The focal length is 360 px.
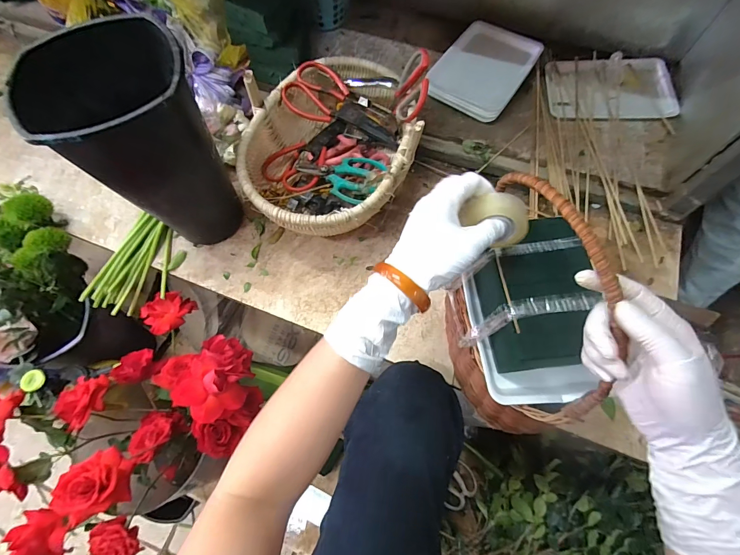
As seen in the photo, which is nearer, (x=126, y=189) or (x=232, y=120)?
(x=126, y=189)

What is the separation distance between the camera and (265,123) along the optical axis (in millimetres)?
627

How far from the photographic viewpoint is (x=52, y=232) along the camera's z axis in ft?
2.126

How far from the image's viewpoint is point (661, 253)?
616 mm

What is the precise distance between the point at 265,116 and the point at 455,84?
0.393 metres

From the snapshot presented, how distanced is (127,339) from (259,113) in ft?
2.167

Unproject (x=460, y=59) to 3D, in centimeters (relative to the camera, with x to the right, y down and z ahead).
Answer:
(19.1, -46.2, 75.9)

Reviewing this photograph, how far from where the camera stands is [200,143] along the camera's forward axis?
488mm

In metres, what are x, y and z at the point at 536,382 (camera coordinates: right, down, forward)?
(0.189, 0.119, 0.406)

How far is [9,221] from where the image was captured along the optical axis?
62.8 cm

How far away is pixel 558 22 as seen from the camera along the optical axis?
0.832 metres

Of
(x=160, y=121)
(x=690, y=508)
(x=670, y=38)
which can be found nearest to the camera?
(x=690, y=508)

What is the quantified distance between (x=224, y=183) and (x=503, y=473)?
33.16 inches

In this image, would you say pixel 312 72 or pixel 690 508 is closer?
pixel 690 508

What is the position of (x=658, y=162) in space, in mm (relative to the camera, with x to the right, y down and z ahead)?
(544, -218, 677)

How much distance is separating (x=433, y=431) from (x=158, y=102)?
49.6cm

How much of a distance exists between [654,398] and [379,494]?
0.308 metres

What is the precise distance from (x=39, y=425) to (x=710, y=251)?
4.307 feet

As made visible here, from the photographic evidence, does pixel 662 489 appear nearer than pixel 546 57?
Yes

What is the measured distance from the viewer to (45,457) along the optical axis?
1.987ft

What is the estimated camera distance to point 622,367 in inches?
11.05

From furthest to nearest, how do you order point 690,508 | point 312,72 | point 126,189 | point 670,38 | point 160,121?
1. point 670,38
2. point 312,72
3. point 126,189
4. point 160,121
5. point 690,508

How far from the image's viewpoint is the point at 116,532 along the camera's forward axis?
1.721 ft
